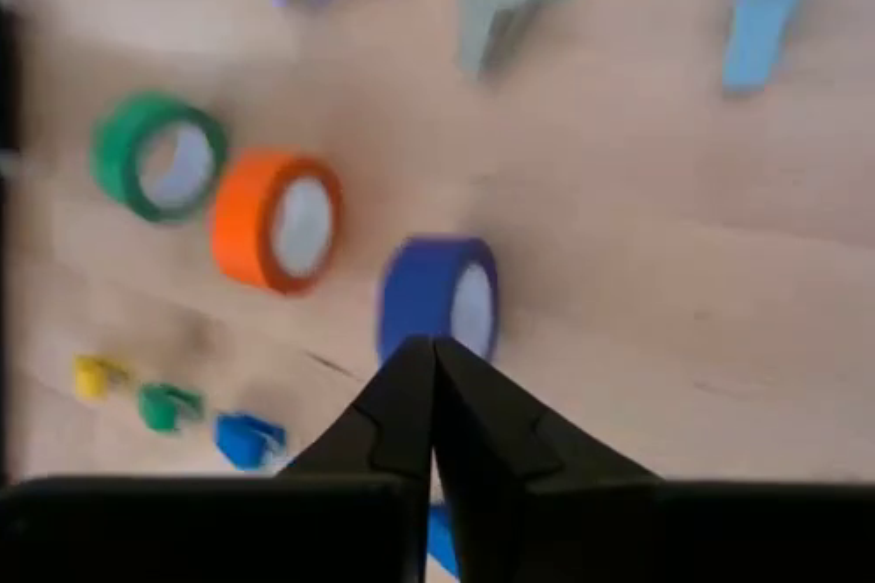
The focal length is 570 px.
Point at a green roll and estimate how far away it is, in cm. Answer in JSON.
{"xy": [151, 116], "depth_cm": 25.4}
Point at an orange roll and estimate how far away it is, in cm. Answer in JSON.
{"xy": [276, 206], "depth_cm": 22.5}
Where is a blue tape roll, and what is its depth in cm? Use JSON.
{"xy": [441, 276], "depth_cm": 18.9}
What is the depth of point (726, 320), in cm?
19.7
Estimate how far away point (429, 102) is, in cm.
24.1
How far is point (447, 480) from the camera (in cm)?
9.1
